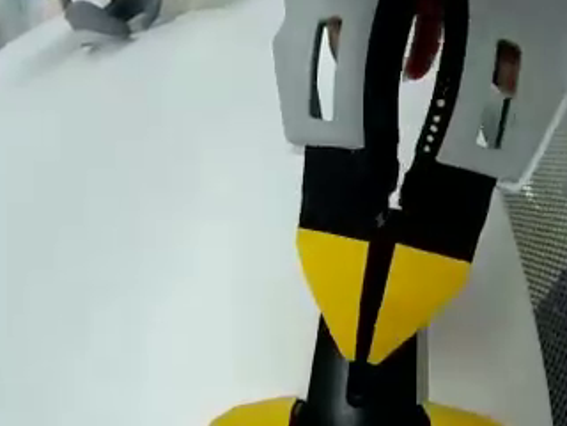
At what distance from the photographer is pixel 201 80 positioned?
34.1 cm

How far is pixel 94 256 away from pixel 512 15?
0.713ft

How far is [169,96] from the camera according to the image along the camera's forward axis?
1.065 feet

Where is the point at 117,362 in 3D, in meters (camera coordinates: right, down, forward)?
(-0.078, 0.065, 0.148)

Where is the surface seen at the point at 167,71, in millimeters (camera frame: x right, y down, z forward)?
(-130, -148, 370)

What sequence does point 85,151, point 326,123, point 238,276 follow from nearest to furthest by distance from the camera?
1. point 326,123
2. point 238,276
3. point 85,151

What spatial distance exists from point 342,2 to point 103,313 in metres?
0.168

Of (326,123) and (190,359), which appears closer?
(326,123)

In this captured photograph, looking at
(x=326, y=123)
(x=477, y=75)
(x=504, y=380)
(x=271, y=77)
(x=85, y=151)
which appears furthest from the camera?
(x=271, y=77)

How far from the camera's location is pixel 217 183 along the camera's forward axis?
8.94 inches

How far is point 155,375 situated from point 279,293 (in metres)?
0.068

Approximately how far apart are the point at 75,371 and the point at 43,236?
4.13 inches

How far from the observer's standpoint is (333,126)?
97 millimetres

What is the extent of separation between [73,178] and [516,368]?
299 mm

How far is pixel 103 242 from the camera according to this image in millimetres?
202

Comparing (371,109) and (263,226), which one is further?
(263,226)

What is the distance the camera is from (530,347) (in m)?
0.128

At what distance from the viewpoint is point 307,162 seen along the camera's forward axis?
4.05 inches

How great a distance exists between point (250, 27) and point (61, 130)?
10.94 inches

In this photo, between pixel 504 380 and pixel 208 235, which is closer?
pixel 504 380

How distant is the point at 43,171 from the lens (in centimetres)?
26.6

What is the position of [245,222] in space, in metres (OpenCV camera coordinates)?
(-0.021, 0.005, 0.201)

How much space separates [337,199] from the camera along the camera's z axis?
102 millimetres
